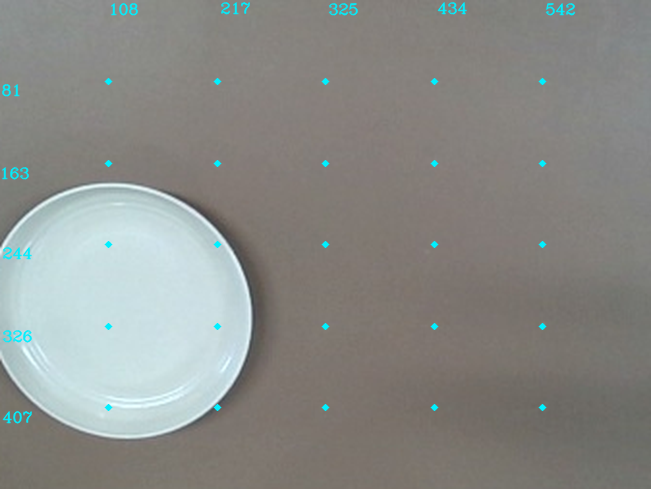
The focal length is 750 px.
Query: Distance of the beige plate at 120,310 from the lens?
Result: 57.6cm
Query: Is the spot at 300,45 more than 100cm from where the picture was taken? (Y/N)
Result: N
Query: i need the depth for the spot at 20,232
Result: 54.6cm
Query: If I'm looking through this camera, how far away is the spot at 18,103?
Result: 55.0cm
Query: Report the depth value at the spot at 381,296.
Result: 58.0cm
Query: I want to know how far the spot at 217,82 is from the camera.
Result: 54.8cm
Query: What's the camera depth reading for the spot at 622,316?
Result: 58.4cm
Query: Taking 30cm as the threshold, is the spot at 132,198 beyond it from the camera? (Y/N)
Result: Y
